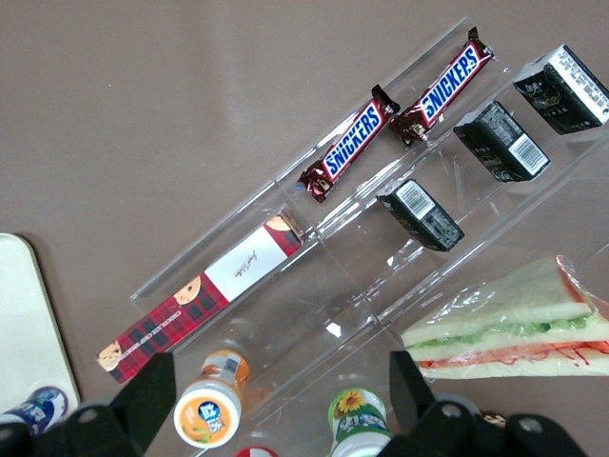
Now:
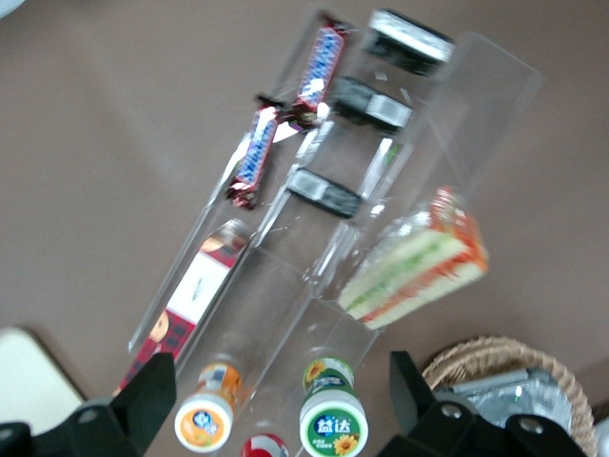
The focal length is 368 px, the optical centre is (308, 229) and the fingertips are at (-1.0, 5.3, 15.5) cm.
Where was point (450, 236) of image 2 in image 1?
[601, 319]
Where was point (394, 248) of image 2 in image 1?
[508, 303]
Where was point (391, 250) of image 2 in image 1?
[502, 304]
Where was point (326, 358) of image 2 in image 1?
[365, 390]
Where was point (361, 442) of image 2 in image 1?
out of view
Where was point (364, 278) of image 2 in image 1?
[451, 322]
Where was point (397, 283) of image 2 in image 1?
[495, 342]
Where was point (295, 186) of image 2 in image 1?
[399, 196]
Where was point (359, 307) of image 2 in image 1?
[426, 349]
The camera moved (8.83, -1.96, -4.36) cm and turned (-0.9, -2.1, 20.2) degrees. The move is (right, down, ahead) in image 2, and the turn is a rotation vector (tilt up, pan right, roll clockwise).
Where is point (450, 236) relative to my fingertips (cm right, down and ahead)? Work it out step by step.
Same point in image 1: (601, 319)
Lens distortion: small
Corrected for the turn = (601, 319) rotated by (0.9, 2.1, -20.2) degrees = (636, 204)
Parallax in x = 636 - 450 = 186 px
Pixels from centre = 636 - 308 = 328 px
Depth = (focal length * move right - pixels from centre * move ahead) / parallax = (368 * 8.83 - 328 * (-4.36)) / 186 = (3249.44 - (-1430.08)) / 186 = 4679.52 / 186 = 25.2 cm
Right of the camera = (x - centre x) * depth / focal length = (450 - 308) * 25.2 / 368 = 9.7 cm
Down from the camera = (y - centre y) * depth / focal length = (236 - 229) * 25.2 / 368 = 0.5 cm
From the fingertips = (right, down, depth) - fingertips = (9.7, 0.5, 25.2) - (-1.0, 5.3, 15.5) = (10.7, -4.8, 9.7) cm
Between the fingers? no
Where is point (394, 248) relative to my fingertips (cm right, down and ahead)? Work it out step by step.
Same point in image 1: (508, 303)
Lens distortion: small
Corrected for the turn = (508, 303) rotated by (0.9, 2.1, -20.2) degrees = (538, 221)
Parallax in x = 538 - 394 = 144 px
Pixels from centre = 538 - 308 = 230 px
Depth = (focal length * move right - pixels from centre * move ahead) / parallax = (368 * 8.83 - 230 * (-4.36)) / 144 = (3249.44 - (-1002.8)) / 144 = 4252.24 / 144 = 29.5 cm
Right of the camera = (x - centre x) * depth / focal length = (394 - 308) * 29.5 / 368 = 6.9 cm
Down from the camera = (y - centre y) * depth / focal length = (248 - 229) * 29.5 / 368 = 1.5 cm
From the fingertips = (right, down, depth) - fingertips = (6.9, 1.5, 29.5) - (-1.0, 5.3, 15.5) = (7.9, -3.8, 14.0) cm
Between the fingers? no
